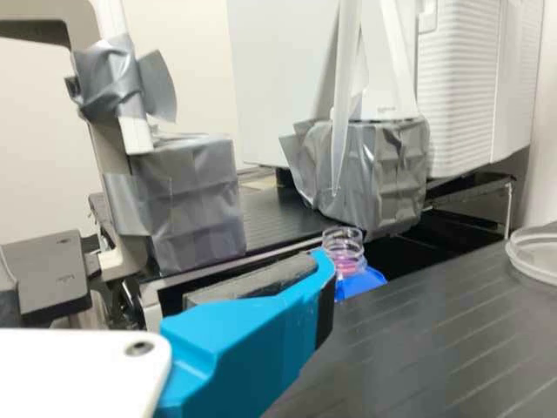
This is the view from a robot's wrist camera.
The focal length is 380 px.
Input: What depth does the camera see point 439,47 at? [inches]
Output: The depth is 16.2 in.
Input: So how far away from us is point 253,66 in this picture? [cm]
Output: Estimated at 62.3 cm.
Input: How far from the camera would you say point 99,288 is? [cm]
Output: It's about 33.8 cm away.
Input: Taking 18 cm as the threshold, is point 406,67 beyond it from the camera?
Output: Yes
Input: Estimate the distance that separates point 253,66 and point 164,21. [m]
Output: approx 0.581 m
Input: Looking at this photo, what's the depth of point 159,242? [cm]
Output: Somewhere near 32.7 cm.
